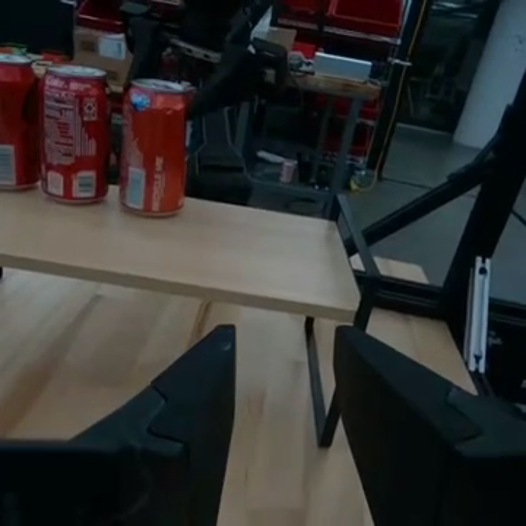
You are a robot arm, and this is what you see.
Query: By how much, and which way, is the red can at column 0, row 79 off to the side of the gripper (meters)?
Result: Should be 0.234 m left.
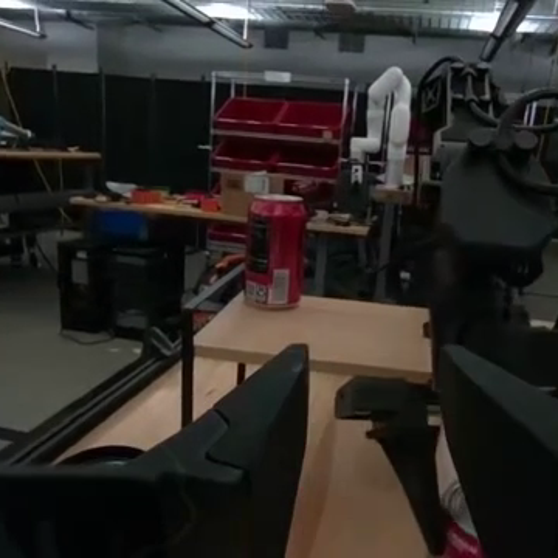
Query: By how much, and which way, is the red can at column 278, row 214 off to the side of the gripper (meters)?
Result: Should be 0.069 m left.
